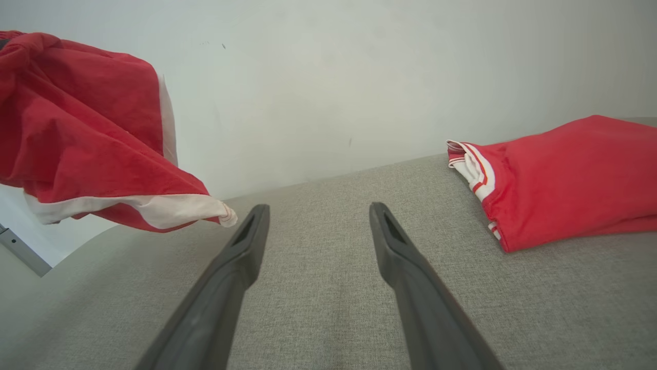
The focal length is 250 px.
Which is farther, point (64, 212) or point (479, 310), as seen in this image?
point (64, 212)

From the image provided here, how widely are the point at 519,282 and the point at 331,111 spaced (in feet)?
1.320

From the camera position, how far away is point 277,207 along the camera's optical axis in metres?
0.340

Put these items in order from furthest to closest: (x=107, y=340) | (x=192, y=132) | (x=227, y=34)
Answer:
1. (x=192, y=132)
2. (x=227, y=34)
3. (x=107, y=340)

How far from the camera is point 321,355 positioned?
158mm

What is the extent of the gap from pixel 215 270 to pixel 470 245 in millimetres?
188

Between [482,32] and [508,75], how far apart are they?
0.281 feet

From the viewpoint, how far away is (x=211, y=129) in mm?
540

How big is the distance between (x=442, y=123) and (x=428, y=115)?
3.0cm

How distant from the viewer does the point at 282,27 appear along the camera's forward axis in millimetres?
428

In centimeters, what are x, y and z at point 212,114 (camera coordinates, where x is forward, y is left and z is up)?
(52.3, 23.9, 14.6)

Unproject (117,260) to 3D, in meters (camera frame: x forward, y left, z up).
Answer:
(0.348, 0.299, -0.110)

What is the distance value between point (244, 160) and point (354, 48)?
32.6 centimetres

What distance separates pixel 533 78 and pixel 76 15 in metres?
0.865

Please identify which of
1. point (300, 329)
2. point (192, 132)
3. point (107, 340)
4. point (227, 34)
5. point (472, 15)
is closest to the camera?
point (300, 329)

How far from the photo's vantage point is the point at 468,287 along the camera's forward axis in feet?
0.542

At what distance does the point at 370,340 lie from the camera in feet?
0.512

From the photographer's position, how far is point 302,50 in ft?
1.447

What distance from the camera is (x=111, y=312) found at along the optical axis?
25.1 cm

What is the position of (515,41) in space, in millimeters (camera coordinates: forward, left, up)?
(386, -302, 228)

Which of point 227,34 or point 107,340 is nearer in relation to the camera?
point 107,340

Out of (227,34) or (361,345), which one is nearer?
(361,345)

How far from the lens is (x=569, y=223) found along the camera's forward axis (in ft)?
0.539
